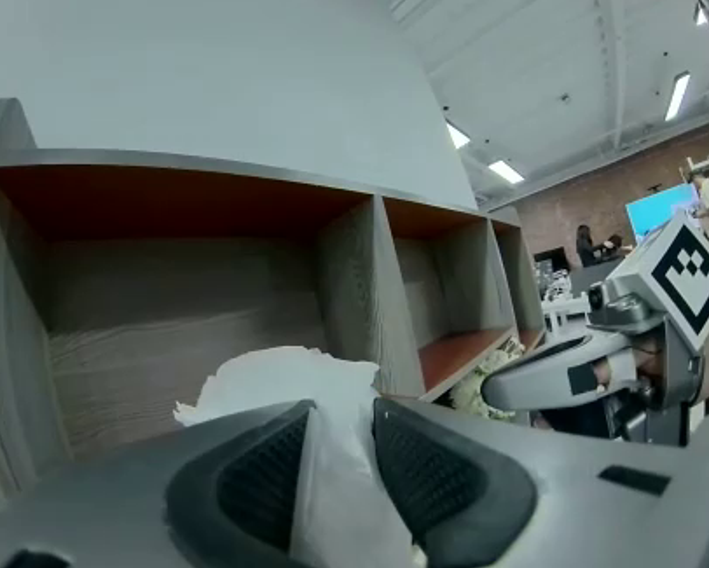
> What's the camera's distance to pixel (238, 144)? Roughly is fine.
31 centimetres
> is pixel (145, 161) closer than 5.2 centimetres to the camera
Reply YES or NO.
NO
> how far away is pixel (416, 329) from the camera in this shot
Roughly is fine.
45 centimetres
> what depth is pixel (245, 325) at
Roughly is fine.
27 centimetres
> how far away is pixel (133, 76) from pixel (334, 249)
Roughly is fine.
35 centimetres
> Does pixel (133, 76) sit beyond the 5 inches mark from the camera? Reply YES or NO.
YES
